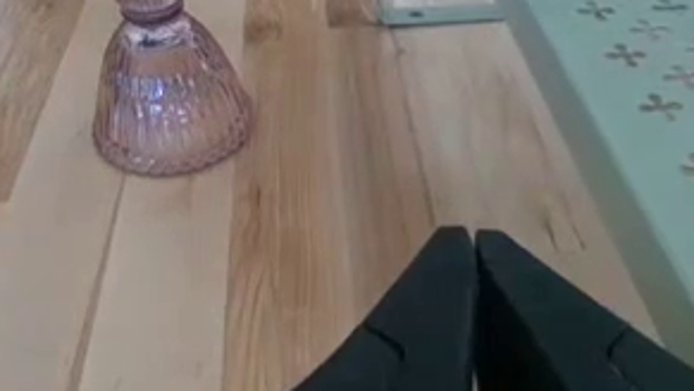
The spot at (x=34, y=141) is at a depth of 13.2in.
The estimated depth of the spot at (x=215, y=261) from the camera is 11.3in.
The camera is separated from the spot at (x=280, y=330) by 10.4in.
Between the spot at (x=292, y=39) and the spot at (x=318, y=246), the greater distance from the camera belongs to the spot at (x=292, y=39).
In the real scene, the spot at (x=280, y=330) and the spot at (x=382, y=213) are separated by 2.5in, point to point.
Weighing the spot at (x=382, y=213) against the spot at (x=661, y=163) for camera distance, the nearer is the spot at (x=661, y=163).
